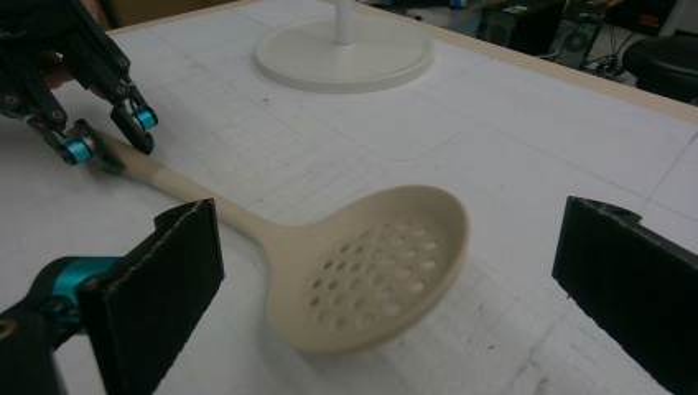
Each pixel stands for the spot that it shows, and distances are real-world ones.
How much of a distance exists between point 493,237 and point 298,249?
11.7 centimetres

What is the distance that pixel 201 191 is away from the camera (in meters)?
0.245

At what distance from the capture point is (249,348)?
17.0cm

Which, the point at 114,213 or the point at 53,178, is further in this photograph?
the point at 53,178

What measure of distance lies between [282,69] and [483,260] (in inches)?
10.95

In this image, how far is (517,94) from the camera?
34.6cm

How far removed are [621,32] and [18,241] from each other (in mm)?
2455

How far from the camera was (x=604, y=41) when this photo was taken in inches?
71.80

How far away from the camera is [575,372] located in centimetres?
16.0

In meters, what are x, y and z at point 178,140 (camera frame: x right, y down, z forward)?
(-0.143, -0.047, 0.300)

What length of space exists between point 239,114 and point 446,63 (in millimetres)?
234

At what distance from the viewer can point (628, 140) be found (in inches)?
11.31

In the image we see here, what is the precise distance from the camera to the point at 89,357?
168mm

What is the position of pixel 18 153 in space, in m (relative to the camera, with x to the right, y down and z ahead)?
(-0.269, -0.035, 0.290)

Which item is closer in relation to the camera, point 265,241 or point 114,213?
point 265,241

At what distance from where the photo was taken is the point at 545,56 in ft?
4.796

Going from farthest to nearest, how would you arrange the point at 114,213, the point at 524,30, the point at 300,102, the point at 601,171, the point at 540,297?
the point at 524,30 → the point at 300,102 → the point at 601,171 → the point at 114,213 → the point at 540,297

